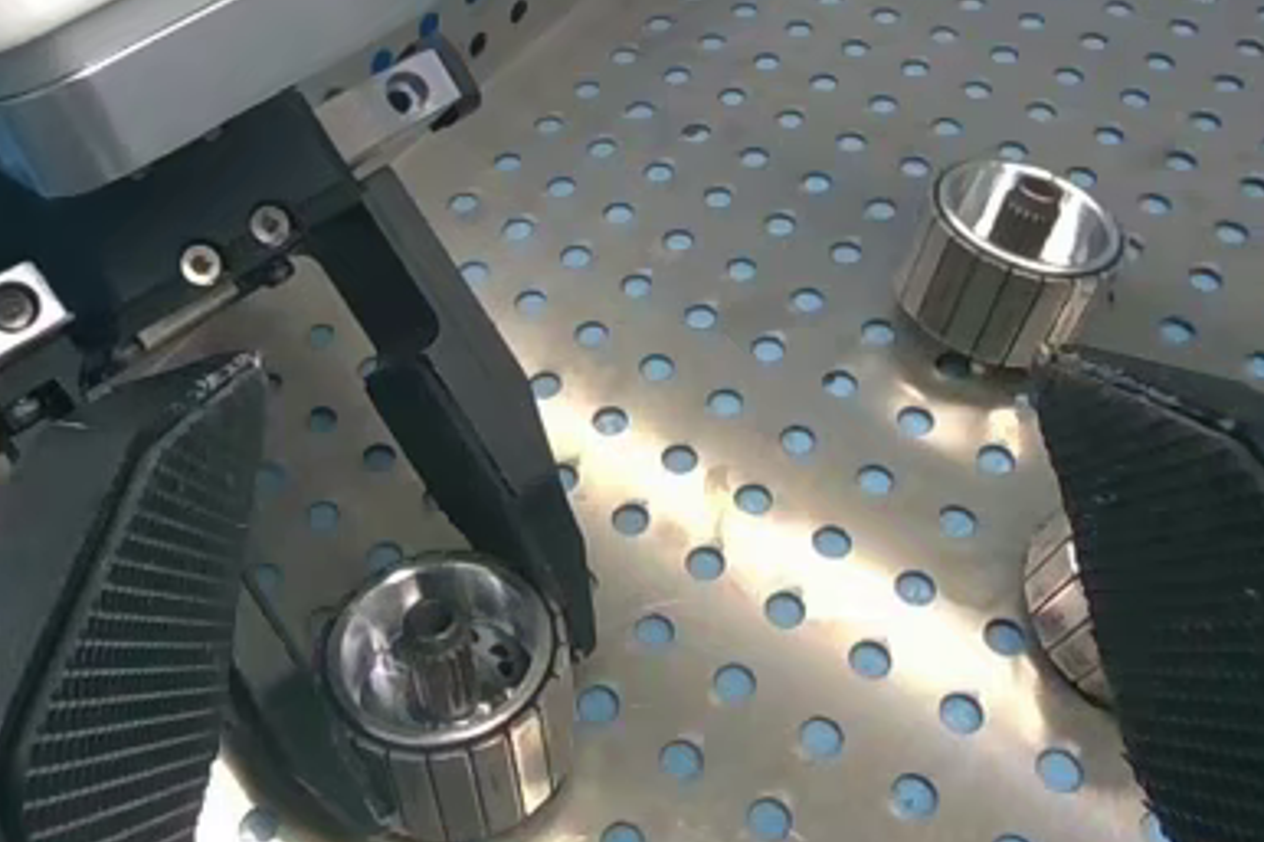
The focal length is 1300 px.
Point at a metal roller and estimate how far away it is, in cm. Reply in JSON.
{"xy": [1013, 257], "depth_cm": 23.6}
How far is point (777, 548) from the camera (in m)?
0.228
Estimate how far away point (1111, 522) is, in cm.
9.2
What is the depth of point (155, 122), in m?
0.119
